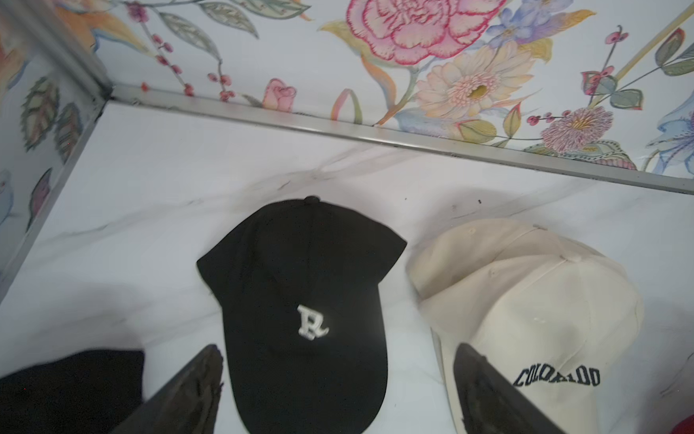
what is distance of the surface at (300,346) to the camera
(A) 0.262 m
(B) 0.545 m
(A)
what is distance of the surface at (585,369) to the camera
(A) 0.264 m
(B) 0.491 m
(A)
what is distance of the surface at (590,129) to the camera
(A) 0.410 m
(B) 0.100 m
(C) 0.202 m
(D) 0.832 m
(A)
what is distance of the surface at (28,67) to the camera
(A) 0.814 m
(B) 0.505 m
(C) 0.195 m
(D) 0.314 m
(D)
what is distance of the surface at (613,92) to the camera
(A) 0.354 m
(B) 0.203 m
(A)
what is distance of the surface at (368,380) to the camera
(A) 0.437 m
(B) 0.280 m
(B)
